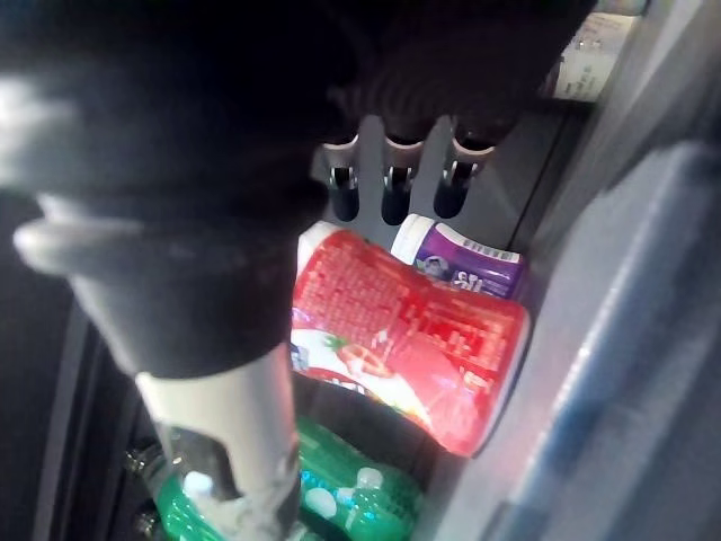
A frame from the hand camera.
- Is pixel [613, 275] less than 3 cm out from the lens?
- No.
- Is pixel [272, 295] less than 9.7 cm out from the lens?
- Yes.
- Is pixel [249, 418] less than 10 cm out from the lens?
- Yes.
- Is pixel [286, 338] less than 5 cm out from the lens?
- No.
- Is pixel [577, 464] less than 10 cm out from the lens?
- Yes.
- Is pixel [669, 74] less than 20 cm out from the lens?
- Yes.
